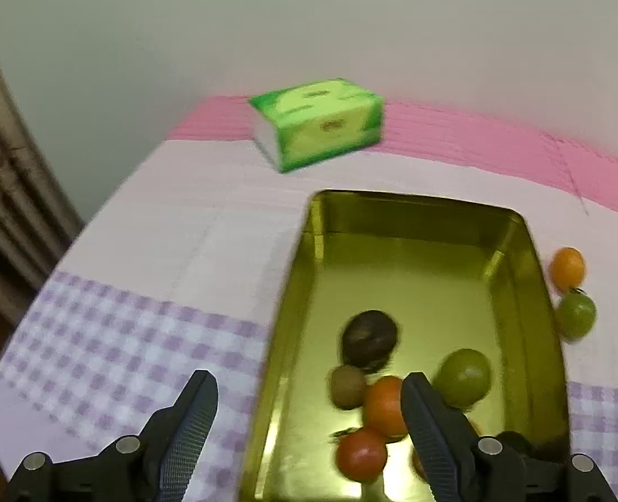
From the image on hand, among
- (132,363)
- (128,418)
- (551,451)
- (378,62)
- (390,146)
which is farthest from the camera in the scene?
(378,62)

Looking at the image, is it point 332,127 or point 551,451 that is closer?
point 551,451

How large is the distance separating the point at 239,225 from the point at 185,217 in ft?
0.209

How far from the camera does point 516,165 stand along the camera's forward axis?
36.3cm

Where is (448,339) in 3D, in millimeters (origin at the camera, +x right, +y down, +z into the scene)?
(99, 61, 223)

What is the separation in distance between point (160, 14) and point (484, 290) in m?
0.610

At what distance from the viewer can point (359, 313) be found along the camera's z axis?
0.222m

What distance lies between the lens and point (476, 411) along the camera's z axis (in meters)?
0.186

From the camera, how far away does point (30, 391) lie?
21.1 centimetres

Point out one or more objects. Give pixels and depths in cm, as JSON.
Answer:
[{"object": "red tomato", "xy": [360, 456], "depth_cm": 15.6}, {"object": "green tissue pack", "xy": [320, 123], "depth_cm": 34.3}, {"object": "green fruit", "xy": [575, 314], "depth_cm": 19.7}, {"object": "gold metal tray", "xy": [418, 209], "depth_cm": 26.2}, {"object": "kiwi", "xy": [346, 386], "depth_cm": 19.1}]

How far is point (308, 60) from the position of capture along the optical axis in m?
0.465

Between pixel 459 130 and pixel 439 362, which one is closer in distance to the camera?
pixel 439 362

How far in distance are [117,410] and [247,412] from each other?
102mm

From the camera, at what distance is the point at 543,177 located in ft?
1.137

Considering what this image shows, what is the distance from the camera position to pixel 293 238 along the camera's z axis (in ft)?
0.985

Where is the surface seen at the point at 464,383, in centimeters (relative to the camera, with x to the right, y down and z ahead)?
(9.0, 7.4, 17.4)

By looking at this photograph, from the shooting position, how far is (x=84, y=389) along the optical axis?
0.215 metres

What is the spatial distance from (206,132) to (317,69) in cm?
18.9
